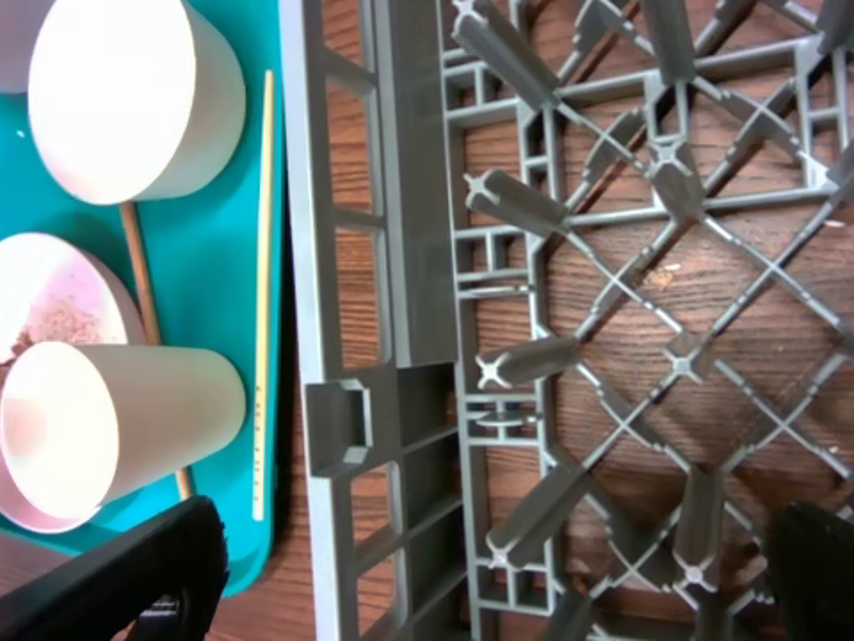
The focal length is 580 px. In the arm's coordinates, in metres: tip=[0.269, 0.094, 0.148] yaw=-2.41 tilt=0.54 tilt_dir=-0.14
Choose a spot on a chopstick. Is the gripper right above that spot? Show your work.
Chopstick: at (132, 228)
Spot straight below the gripper: (619, 406)
Gap right in the image: about -0.289 m
Gap up in the image: about 0.081 m
Image right, in the arm's axes = (cos(yaw), sin(yaw)) = (cos(-2.41), sin(-2.41)) = (-0.744, -0.668)
Image up, in the arm's axes = (-sin(yaw), cos(yaw)) = (0.668, -0.744)
Move = gap right * image right + gap up * image up = -0.289 * (-0.744, -0.668) + 0.081 * (0.668, -0.744) = (0.269, 0.133) m
New position = tip + move = (0.269, 0.094) + (0.269, 0.133) = (0.538, 0.227) m
Length of the move = sqrt(0.269^2 + 0.133^2) = 0.300 m
Lined up (within 0.02 m)? 0.300 >= 0.02, so no
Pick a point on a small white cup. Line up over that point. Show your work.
Small white cup: at (136, 97)
Spot straight below the gripper: (619, 406)
Gap right in the image: about -0.262 m
Gap up in the image: about 0.149 m
Image right, in the arm's axes = (cos(yaw), sin(yaw)) = (cos(-2.41), sin(-2.41)) = (-0.744, -0.668)
Image up, in the arm's axes = (-sin(yaw), cos(yaw)) = (0.668, -0.744)
Move = gap right * image right + gap up * image up = -0.262 * (-0.744, -0.668) + 0.149 * (0.668, -0.744) = (0.294, 0.064) m
New position = tip + move = (0.269, 0.094) + (0.294, 0.064) = (0.563, 0.158) m
Length of the move = sqrt(0.294^2 + 0.064^2) = 0.301 m
Lined up to begin with (within 0.02 m)? 0.301 >= 0.02, so no
